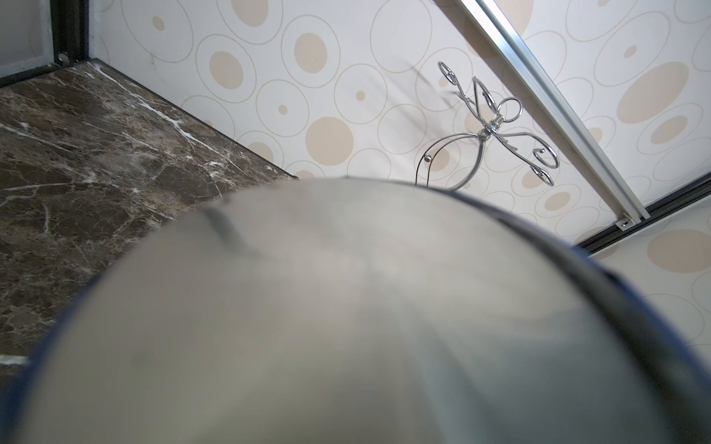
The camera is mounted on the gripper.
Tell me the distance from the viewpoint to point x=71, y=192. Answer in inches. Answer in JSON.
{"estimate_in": 11.0}
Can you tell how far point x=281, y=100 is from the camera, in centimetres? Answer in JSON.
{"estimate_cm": 48.6}
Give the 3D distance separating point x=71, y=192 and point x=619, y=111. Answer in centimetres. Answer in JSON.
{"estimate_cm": 89.3}
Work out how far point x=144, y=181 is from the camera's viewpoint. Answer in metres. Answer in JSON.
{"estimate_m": 0.338}
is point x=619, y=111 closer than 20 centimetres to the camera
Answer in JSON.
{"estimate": false}
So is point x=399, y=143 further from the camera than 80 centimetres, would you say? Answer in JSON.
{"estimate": false}
